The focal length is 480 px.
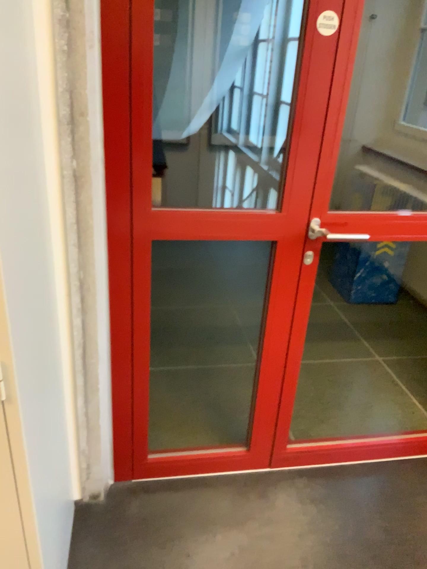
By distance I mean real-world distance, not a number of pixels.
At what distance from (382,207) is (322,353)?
1.06 m

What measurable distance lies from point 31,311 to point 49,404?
0.99 ft

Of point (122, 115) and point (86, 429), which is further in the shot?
point (86, 429)

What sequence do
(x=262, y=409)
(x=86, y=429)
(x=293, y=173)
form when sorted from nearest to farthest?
(x=293, y=173) < (x=86, y=429) < (x=262, y=409)

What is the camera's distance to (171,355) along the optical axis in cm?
266

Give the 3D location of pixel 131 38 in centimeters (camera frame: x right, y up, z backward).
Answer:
(-21, 61, -122)

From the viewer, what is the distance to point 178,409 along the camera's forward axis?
2271mm

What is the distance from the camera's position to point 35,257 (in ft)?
3.49

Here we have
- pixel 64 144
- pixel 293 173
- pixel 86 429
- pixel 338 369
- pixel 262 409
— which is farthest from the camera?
pixel 338 369

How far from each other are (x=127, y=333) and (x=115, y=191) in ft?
1.62

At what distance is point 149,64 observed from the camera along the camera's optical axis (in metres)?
1.25

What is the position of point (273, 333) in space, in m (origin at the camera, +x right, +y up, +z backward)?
(0.21, -0.19, -1.67)

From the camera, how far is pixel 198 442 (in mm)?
2076

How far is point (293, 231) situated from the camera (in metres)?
1.51

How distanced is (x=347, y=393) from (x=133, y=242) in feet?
5.05

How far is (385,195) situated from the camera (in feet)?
10.3

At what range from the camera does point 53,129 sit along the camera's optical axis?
124 centimetres

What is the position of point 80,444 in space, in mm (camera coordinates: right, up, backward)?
(-463, -581, -1661)

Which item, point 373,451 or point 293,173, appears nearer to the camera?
point 293,173

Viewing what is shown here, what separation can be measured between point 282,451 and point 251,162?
2.87 m

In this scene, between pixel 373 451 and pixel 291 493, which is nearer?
pixel 291 493

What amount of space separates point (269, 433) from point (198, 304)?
147 centimetres

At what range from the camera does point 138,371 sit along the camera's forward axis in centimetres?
170
